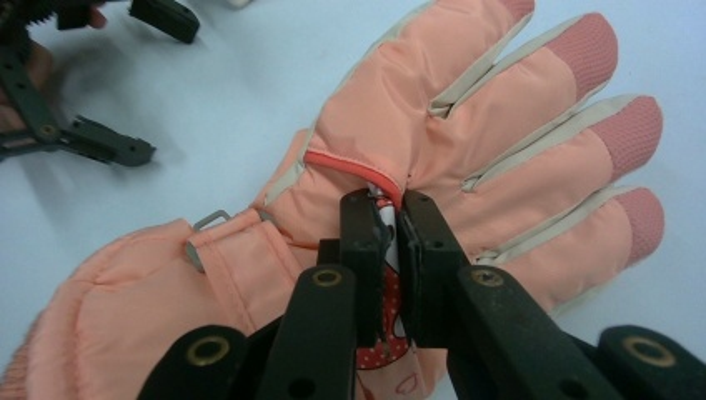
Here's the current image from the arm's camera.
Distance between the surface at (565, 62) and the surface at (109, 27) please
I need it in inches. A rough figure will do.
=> Roughly 12in.
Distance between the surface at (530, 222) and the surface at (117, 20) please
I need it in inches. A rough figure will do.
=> Roughly 12in.
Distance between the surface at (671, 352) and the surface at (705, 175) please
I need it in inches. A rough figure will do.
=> Roughly 7in.
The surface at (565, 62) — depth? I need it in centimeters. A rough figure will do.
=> Its depth is about 12cm.
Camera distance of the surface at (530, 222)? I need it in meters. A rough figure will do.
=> Close to 0.13m.
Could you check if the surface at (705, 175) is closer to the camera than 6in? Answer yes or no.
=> No.
